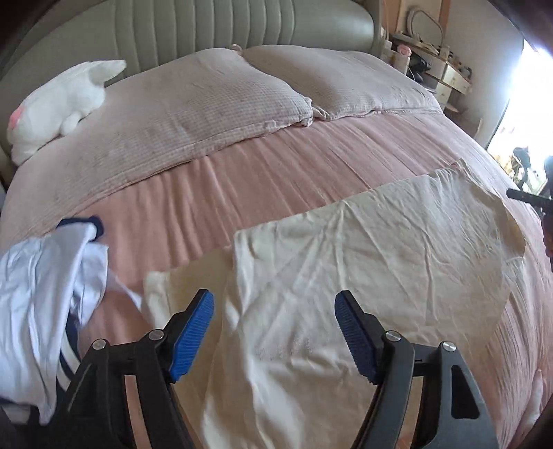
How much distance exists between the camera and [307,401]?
0.11m

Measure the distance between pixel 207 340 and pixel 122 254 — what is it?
0.10m

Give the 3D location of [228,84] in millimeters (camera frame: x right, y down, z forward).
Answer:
(-59, -199, 224)

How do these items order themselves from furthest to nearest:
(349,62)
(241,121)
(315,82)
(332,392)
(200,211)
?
(349,62)
(315,82)
(241,121)
(200,211)
(332,392)

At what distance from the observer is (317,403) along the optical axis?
10.5 centimetres

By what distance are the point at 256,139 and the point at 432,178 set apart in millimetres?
262

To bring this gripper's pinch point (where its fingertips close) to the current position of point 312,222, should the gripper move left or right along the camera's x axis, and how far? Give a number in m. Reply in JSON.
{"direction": "right", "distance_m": 0.032}

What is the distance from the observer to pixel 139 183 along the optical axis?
193mm

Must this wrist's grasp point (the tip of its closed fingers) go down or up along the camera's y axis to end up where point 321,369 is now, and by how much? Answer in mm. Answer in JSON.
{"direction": "down", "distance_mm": 54}

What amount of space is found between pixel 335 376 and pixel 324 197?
15.4 cm

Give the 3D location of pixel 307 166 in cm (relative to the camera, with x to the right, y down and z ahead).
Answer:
(3.6, -7.5, 21.9)

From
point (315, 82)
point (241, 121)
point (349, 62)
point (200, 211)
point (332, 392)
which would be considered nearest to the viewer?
point (332, 392)

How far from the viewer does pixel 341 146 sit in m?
0.25

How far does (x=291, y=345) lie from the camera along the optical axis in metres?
0.13

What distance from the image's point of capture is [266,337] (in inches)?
5.03

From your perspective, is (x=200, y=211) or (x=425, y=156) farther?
(x=425, y=156)

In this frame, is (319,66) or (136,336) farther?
(319,66)

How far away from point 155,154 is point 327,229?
0.21 metres

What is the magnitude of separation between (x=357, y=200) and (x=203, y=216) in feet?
0.48

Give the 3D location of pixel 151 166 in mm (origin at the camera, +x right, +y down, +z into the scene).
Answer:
(-141, -79, 207)

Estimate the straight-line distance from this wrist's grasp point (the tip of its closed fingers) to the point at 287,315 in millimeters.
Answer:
22

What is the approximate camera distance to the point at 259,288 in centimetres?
14.2

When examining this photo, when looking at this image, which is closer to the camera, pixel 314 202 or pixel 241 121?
pixel 314 202

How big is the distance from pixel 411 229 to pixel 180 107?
0.976 feet

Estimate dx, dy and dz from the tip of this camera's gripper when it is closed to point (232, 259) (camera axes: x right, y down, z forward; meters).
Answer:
(-0.031, -0.017, 0.027)

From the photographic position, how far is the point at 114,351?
54mm

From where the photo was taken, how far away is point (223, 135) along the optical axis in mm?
235
